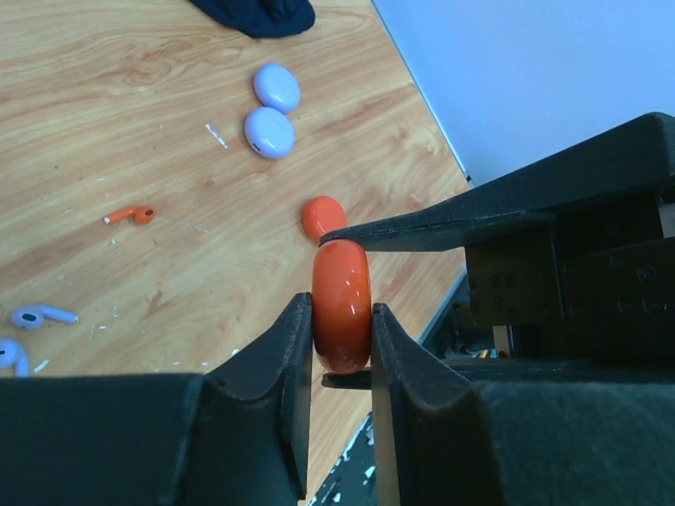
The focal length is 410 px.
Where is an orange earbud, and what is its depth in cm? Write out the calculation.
Location: (143, 213)
Edges: (108, 215), (154, 215)
Apparent size = 154 - 108 = 46 px
Real size ≈ 3.0 cm
Depth = focal length * real size / apparent size = 410 * 3.0 / 46 = 26.7 cm
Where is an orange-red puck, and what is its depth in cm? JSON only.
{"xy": [324, 216], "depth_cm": 40.0}
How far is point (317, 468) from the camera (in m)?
0.347
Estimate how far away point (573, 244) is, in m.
0.158
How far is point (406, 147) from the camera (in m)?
0.569
